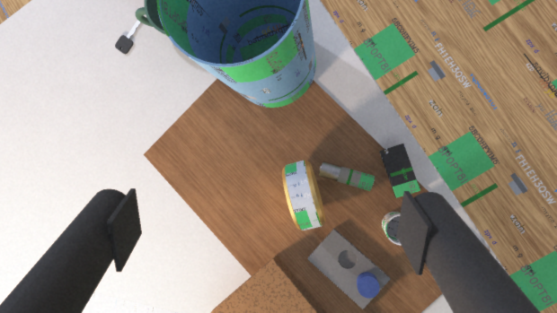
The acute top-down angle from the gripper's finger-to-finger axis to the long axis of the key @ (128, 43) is 54°.
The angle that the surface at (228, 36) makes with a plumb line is 1°.
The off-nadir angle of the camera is 9°.
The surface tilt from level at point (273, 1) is 89°.
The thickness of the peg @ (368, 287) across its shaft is 2.7 centimetres.
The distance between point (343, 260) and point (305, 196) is 12.7 centimetres.
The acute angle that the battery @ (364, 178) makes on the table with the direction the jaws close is 16°.
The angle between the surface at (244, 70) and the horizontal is 90°.
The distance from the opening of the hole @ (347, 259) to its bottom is 0.6 centimetres.
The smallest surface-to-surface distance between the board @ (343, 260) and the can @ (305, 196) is 2.2 centimetres.
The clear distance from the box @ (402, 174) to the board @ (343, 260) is 8.4 centimetres.
